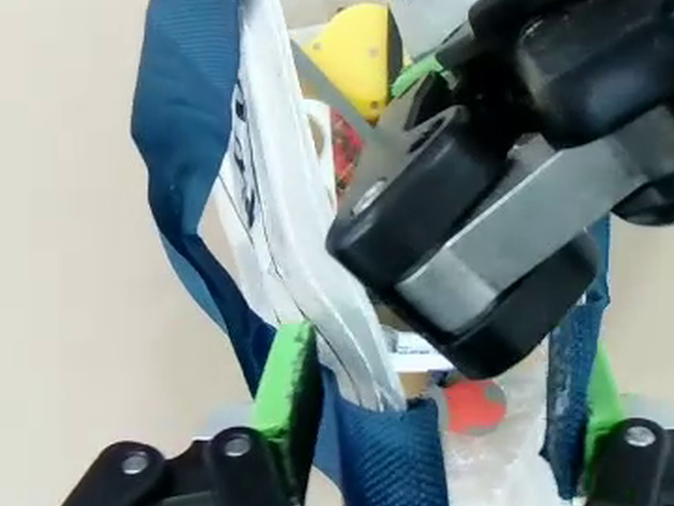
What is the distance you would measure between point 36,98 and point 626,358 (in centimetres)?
40.5

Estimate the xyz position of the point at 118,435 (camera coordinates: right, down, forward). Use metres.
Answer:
(-0.137, 0.114, 0.401)

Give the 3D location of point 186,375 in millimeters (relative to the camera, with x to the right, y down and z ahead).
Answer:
(-91, 74, 399)

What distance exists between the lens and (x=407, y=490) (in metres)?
0.14

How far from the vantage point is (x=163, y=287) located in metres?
0.40

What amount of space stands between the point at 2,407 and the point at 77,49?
233 millimetres

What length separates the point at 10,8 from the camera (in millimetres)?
393

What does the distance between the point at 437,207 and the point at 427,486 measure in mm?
68

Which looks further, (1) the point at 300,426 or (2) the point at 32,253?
(2) the point at 32,253

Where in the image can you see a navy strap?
(203, 21)

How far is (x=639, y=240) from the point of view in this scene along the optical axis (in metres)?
0.39

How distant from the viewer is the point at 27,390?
400 mm

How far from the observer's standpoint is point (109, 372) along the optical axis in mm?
399

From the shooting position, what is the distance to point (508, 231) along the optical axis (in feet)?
0.31

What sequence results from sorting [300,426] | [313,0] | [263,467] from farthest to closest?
1. [313,0]
2. [300,426]
3. [263,467]

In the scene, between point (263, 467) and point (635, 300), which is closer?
point (263, 467)

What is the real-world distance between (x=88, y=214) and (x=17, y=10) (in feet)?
0.48

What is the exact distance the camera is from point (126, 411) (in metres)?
0.40
